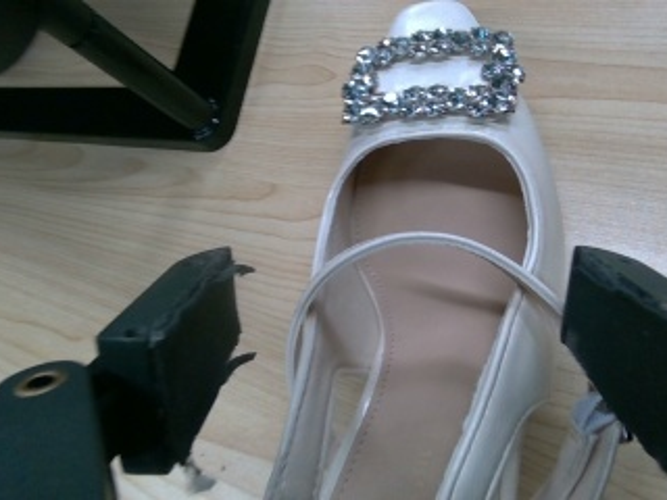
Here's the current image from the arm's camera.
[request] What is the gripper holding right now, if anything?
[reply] Nothing that can be clearly seen
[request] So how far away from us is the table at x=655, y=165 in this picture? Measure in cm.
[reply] Around 14.6 cm
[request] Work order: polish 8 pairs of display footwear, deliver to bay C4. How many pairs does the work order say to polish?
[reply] 8 pairs
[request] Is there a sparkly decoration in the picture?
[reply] Yes, there is a sparkly decoration with clear stones.
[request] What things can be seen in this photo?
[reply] A shoe, gripper fingers, a black frame and a wood-grain surface
